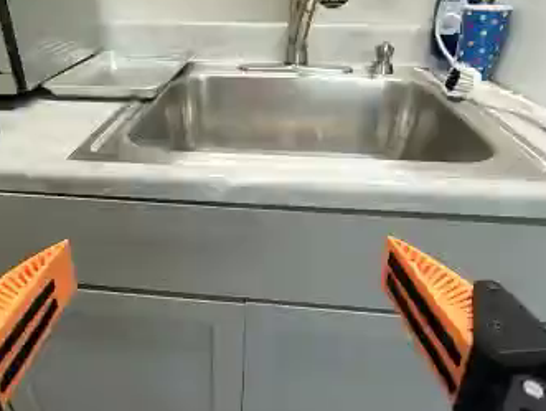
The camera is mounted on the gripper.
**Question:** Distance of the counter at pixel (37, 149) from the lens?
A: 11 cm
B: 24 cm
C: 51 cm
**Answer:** C: 51 cm

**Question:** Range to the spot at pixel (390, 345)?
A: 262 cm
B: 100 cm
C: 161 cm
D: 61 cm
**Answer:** D: 61 cm

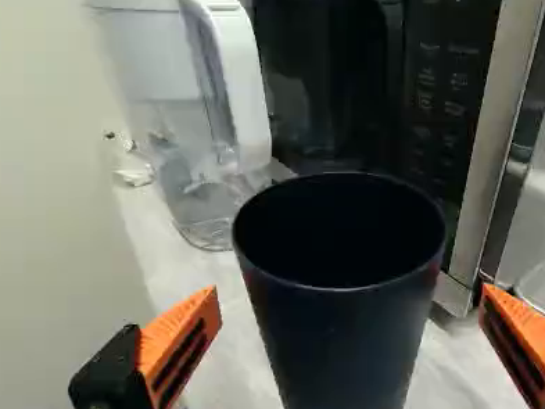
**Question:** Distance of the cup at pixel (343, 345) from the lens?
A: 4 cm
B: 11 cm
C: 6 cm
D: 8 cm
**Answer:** B: 11 cm

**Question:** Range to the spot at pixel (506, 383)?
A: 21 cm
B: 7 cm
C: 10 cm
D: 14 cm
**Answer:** A: 21 cm

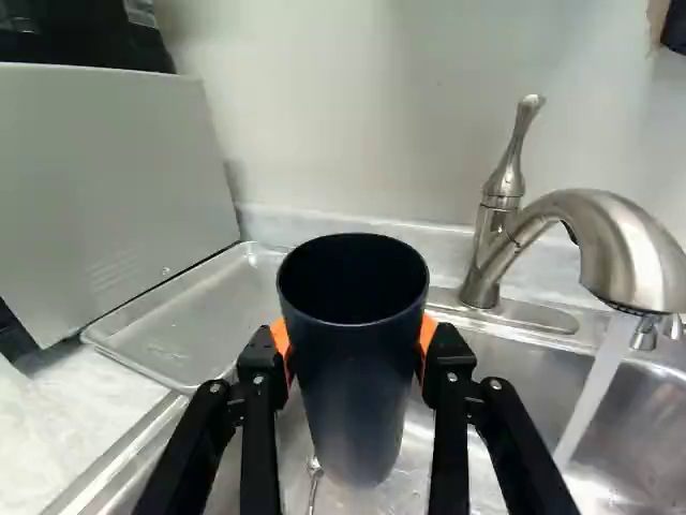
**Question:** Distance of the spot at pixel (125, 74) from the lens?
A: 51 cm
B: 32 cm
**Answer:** B: 32 cm

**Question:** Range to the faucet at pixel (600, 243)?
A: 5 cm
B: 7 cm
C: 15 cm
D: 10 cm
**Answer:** C: 15 cm

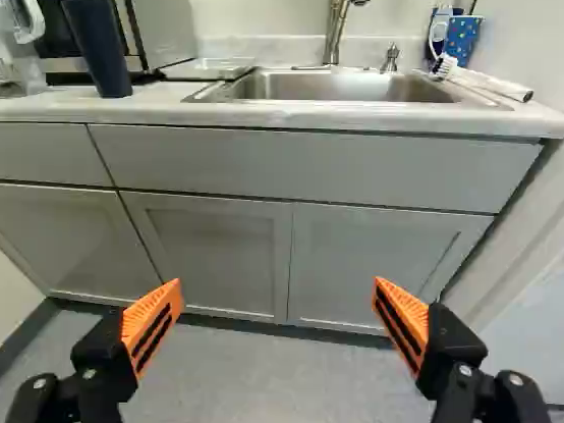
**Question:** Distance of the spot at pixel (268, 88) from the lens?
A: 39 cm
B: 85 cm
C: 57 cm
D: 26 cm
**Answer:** B: 85 cm

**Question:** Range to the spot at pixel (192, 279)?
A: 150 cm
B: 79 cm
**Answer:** B: 79 cm

